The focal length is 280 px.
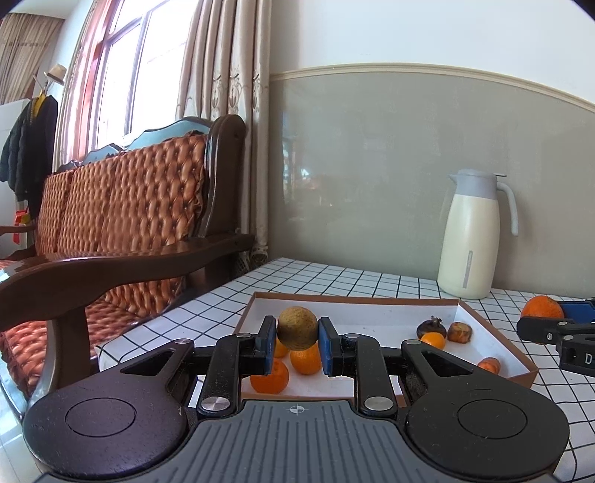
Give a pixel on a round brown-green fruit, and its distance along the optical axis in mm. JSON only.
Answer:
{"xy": [298, 333], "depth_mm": 134}

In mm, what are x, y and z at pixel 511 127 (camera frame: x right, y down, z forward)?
(563, -341, 514)

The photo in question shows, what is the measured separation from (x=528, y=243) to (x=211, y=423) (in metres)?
0.81

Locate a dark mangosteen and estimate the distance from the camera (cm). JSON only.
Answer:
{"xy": [430, 328], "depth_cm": 35.6}

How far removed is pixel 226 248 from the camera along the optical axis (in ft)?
2.20

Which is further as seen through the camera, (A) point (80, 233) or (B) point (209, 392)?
(A) point (80, 233)

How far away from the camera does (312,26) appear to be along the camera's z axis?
0.68 meters

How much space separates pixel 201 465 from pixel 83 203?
4.357 ft

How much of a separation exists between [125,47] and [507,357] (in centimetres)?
230.0

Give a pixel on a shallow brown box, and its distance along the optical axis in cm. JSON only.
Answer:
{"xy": [353, 302], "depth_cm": 41.2}

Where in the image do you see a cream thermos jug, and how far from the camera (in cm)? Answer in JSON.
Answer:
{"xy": [469, 238], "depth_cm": 50.4}

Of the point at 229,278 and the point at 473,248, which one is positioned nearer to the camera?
the point at 473,248

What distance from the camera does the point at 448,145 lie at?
1.979ft

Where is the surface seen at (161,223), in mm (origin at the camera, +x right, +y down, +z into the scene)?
(-380, -93, 708)

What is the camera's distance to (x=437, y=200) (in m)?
0.65

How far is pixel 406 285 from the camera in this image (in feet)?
2.00

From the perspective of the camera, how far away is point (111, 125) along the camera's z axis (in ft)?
4.58

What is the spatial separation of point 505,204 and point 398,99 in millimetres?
397

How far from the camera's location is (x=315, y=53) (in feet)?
2.29

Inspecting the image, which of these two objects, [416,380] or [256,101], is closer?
[416,380]

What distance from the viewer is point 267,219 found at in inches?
32.51
